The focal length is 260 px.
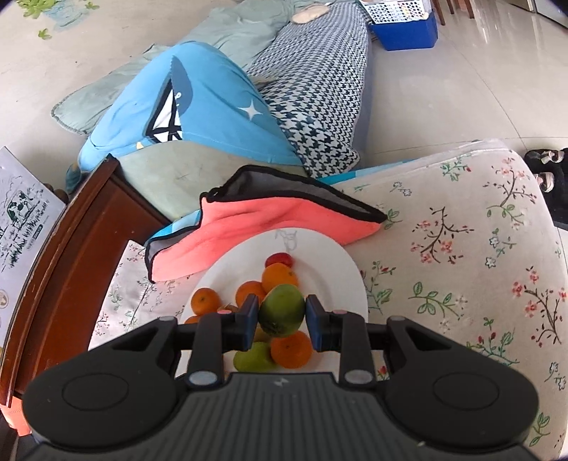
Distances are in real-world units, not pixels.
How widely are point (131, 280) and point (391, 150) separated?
2.603 feet

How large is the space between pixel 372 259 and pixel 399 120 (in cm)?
82.8

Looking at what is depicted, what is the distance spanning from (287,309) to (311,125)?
0.33m

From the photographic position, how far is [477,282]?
15.4 cm

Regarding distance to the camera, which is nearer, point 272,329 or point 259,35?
point 272,329

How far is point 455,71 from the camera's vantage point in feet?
2.68

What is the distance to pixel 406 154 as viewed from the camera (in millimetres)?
714

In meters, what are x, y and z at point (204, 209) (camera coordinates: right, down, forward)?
(-0.101, -0.039, 0.343)

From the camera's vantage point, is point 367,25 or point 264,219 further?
point 367,25

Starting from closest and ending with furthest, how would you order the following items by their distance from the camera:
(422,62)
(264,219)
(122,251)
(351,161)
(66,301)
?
(264,219), (66,301), (122,251), (351,161), (422,62)

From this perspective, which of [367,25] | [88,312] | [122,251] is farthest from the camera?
[367,25]

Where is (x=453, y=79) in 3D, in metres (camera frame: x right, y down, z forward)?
(0.739, -0.676, 0.790)

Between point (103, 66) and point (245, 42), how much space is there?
0.60 metres

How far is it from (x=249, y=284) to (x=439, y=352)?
18.8 centimetres

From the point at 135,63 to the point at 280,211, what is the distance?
955 mm

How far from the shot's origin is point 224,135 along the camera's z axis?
0.31 metres

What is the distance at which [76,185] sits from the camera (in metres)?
0.50

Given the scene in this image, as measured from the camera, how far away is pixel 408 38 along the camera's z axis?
1.06 m

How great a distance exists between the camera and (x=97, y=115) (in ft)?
1.87

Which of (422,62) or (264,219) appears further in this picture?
(422,62)

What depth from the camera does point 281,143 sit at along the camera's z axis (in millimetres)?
328

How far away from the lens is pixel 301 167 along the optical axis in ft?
1.22

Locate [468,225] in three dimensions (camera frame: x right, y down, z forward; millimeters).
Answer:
(158, -11, 180)
